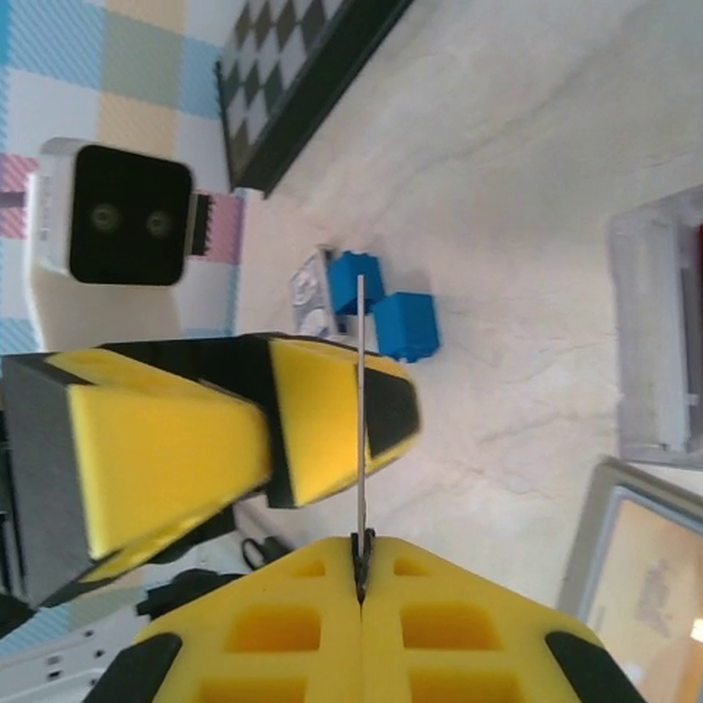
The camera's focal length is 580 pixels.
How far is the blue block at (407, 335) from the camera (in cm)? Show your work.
Actual size ≈ 4.7 cm
Endpoints: (401, 293), (411, 361)
Size in pixels = √((411 − 401)² + (361 − 293)²) = 69 px
Depth = focal length × actual size / size in pixels = 580 × 4.7 / 69 = 39.5 cm
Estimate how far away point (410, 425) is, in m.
0.16
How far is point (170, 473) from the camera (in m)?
0.11
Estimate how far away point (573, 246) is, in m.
0.31
